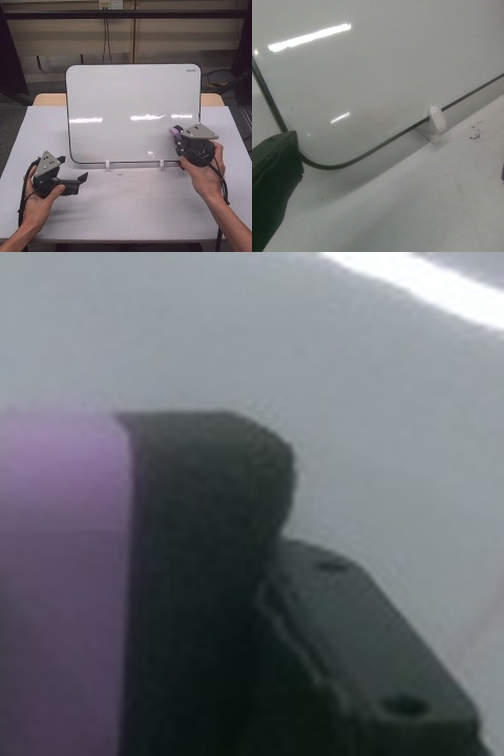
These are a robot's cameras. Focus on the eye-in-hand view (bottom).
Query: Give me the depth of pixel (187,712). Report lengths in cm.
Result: It's roughly 10.2 cm from the lens.
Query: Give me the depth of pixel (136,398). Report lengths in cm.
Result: It's roughly 15.4 cm from the lens.
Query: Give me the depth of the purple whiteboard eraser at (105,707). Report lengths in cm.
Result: It's roughly 10.0 cm from the lens.
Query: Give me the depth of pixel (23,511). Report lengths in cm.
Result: It's roughly 9.7 cm from the lens.
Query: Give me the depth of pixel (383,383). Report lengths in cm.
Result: It's roughly 15.7 cm from the lens.
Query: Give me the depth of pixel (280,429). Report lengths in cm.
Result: It's roughly 15.6 cm from the lens.
